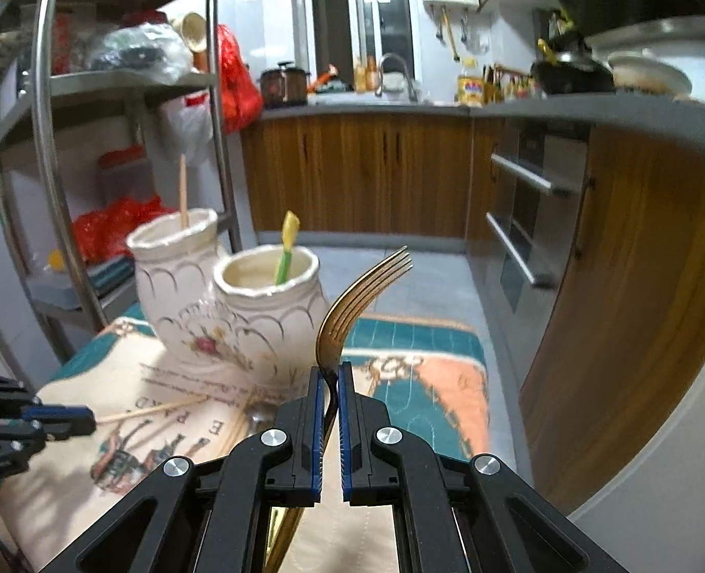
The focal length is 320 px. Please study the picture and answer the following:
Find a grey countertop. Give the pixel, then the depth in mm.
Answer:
[362,105], 1356 mm

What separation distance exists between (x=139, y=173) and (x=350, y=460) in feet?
3.150

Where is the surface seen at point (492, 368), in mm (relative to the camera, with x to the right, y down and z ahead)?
(460, 260, 937)

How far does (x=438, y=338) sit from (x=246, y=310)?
18.4cm

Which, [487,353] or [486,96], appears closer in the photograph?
[487,353]

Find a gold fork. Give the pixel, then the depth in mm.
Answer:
[358,293], 130 mm

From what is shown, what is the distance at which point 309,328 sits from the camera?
0.226 m

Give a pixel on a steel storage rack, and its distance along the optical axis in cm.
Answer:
(126, 81), 39.2 cm

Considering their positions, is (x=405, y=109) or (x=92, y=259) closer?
(x=92, y=259)

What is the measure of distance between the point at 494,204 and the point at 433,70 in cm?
121.8

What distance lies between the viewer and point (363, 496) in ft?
0.217

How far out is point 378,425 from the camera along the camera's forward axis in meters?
0.086

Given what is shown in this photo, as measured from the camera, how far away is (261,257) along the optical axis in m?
0.261

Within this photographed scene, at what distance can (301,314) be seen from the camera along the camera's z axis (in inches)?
8.65

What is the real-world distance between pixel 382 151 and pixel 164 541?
160.2 cm

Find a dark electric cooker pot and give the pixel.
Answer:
(284, 84)

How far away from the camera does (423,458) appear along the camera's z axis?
69 mm

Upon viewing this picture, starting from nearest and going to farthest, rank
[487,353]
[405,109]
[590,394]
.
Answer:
[590,394] < [487,353] < [405,109]

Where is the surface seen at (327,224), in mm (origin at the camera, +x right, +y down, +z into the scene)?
(-136, -338, 1712)

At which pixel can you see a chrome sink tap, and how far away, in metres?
(412,90), 1.639 metres

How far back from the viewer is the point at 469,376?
0.254 meters

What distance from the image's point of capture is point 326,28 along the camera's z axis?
167.0 centimetres
